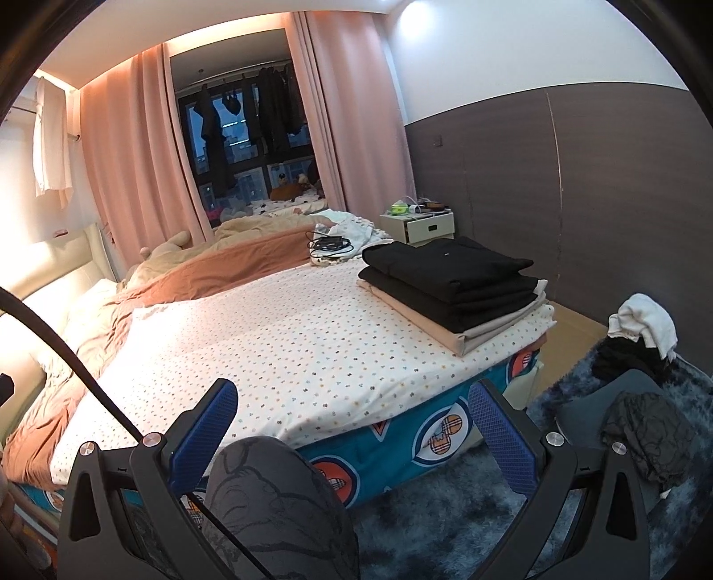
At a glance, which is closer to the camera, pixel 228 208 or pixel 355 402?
pixel 355 402

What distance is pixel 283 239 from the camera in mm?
1027

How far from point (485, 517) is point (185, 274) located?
1.186 metres

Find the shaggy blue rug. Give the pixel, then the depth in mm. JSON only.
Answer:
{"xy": [446, 527], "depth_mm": 415}

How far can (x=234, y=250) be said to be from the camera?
99.3cm

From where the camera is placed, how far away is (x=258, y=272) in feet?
3.215

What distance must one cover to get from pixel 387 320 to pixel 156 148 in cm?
159.5

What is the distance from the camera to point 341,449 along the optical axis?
1.283 feet

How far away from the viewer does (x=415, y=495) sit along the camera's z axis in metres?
0.505

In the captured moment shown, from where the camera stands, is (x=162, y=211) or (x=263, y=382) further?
(x=162, y=211)

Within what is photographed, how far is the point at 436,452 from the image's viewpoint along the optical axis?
0.446m

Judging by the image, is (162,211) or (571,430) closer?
(571,430)

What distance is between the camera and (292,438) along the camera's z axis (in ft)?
1.161

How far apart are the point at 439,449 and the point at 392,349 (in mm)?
218

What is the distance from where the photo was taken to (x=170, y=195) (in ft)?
4.247

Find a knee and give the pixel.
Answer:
(276, 495)

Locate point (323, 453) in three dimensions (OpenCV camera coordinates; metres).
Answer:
(-0.039, 0.235, 0.385)

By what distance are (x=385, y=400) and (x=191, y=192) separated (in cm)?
149.4

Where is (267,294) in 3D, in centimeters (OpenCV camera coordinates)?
(-24.2, -1.5, 80.7)
